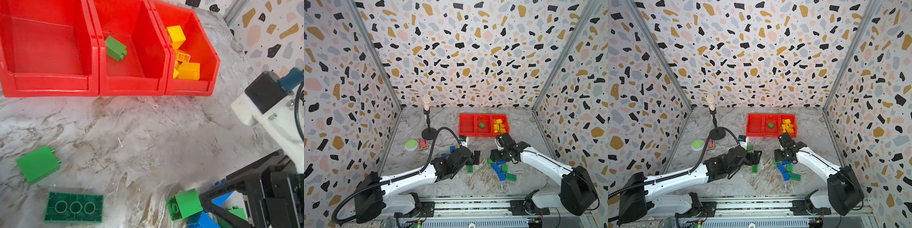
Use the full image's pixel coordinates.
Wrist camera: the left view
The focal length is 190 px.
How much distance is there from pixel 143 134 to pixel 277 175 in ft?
0.70

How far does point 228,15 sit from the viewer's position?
74.6 centimetres

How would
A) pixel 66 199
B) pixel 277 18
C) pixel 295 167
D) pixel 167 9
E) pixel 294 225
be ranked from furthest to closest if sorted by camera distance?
pixel 277 18
pixel 167 9
pixel 66 199
pixel 295 167
pixel 294 225

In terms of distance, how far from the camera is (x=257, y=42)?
69.0 centimetres

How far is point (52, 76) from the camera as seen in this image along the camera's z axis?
26.8 centimetres

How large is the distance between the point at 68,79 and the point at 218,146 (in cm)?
29.9

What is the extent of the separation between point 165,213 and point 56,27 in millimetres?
362

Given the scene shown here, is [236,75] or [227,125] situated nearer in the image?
[227,125]

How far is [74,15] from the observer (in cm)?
37.1

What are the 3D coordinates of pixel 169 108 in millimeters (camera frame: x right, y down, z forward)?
(35, -7, 389)

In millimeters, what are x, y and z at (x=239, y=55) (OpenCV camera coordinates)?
(274, -166, 632)

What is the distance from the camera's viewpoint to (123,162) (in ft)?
0.95

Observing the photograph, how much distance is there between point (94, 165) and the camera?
26.9 centimetres

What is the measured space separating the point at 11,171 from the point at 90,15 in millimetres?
234

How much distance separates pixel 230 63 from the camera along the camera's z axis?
58.4 cm

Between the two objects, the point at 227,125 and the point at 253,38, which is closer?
the point at 227,125

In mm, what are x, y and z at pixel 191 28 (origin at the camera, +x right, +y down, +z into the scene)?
(88, -173, 458)

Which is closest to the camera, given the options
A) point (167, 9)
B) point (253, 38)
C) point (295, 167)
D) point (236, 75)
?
point (295, 167)

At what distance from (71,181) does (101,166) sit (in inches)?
1.77

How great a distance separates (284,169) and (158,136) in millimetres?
209

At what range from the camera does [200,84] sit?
39.9cm

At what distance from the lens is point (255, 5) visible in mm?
694
